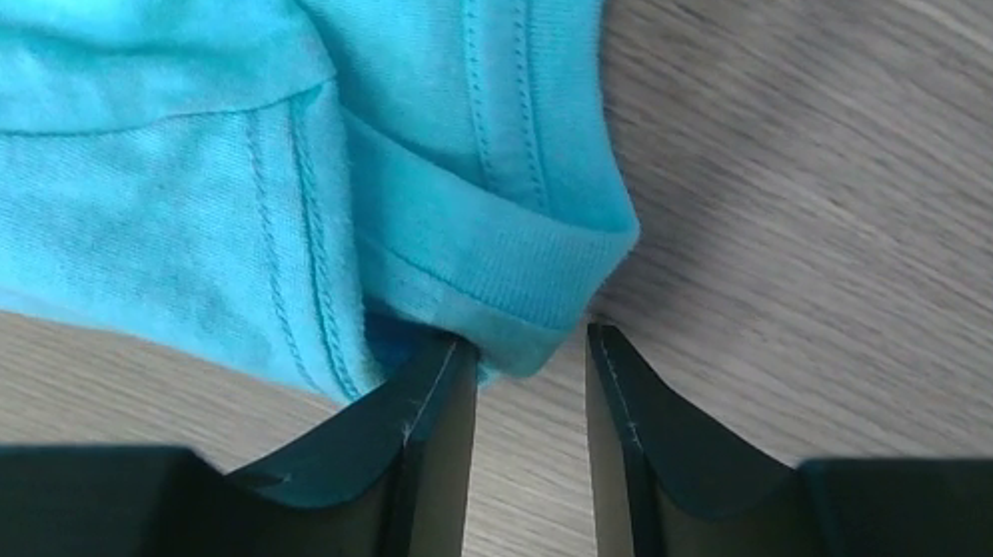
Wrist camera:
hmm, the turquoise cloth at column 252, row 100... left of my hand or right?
That's left.
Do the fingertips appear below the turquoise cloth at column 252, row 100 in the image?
Yes.
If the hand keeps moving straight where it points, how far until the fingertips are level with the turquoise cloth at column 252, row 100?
1.2 centimeters along the approach axis.
